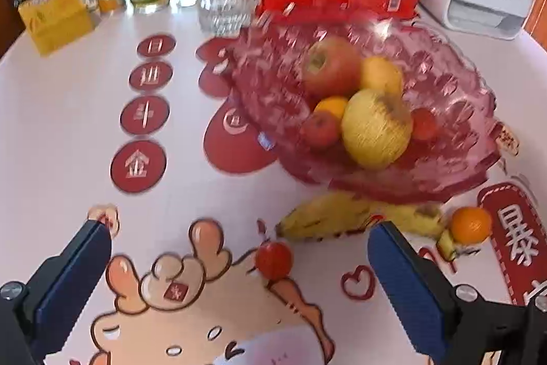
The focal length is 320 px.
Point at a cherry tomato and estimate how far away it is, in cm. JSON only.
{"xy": [274, 260], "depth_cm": 20.8}
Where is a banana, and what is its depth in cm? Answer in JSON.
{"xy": [323, 215], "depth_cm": 22.1}
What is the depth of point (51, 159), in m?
0.295
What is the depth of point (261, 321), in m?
0.198
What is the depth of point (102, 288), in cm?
21.2
